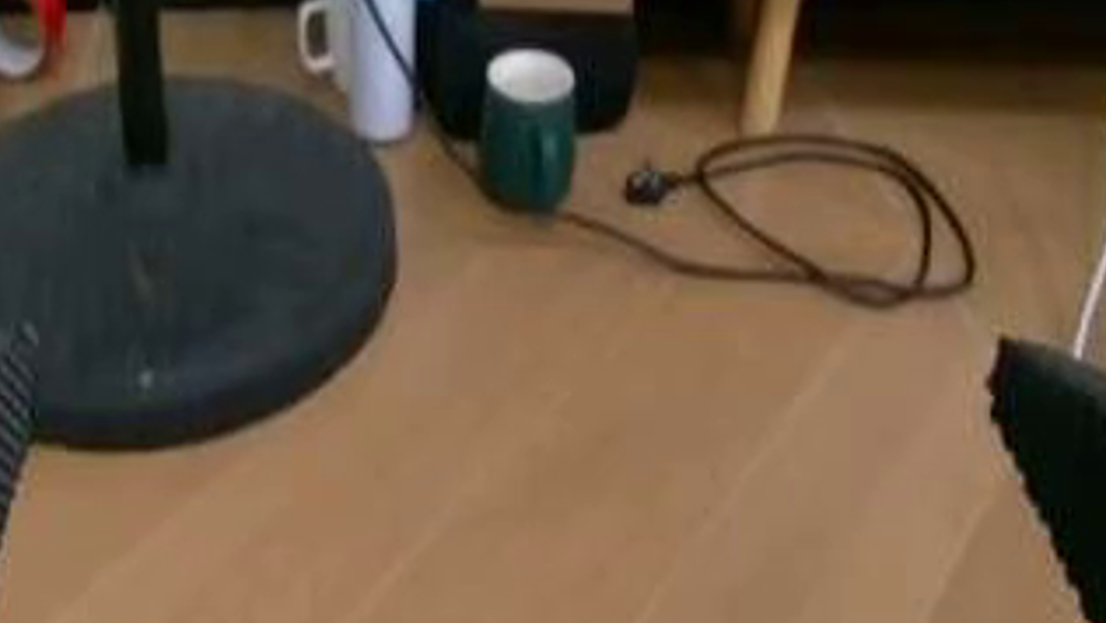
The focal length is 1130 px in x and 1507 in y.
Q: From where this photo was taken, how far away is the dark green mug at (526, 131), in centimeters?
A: In this image, the depth of the dark green mug at (526, 131) is roughly 101.8 cm.
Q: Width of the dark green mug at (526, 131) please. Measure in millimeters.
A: The width of the dark green mug at (526, 131) is 86 mm.
